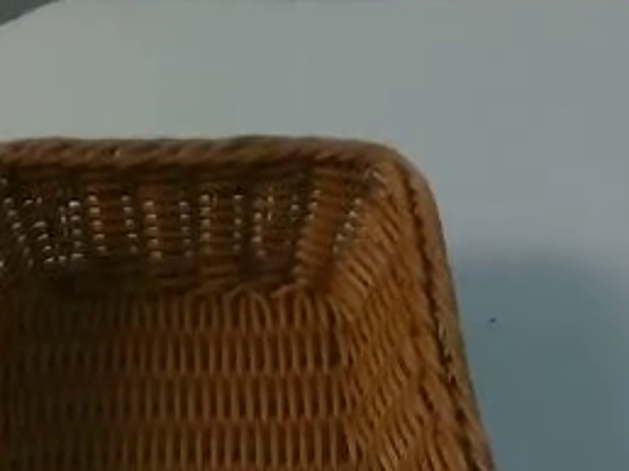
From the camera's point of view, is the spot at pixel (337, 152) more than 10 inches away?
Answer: Yes.
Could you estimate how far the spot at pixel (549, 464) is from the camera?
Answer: Approximately 22.3 inches.
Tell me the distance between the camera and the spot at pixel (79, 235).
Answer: I'd estimate 23.7 inches.
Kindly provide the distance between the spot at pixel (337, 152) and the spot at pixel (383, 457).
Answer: Best guess: 4.9 inches.
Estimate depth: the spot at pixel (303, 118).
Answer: Close to 28.4 inches.
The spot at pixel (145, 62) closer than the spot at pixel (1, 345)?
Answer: No.
